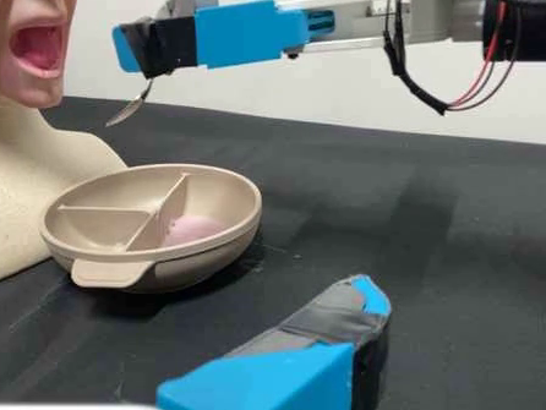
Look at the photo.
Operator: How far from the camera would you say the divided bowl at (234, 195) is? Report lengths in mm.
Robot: Looking through the camera, the divided bowl at (234, 195) is about 482 millimeters away.
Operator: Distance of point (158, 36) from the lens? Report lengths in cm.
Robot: From the viewpoint of this photo, point (158, 36) is 35.5 centimeters away.
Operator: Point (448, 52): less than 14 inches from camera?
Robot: No
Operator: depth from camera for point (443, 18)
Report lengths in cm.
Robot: Point (443, 18) has a depth from the camera of 31.0 centimeters.
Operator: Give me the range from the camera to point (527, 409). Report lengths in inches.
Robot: Point (527, 409) has a depth from the camera of 11.5 inches.
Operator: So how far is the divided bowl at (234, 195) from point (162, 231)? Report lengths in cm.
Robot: Taking depth into account, the divided bowl at (234, 195) and point (162, 231) are 7.4 centimeters apart.
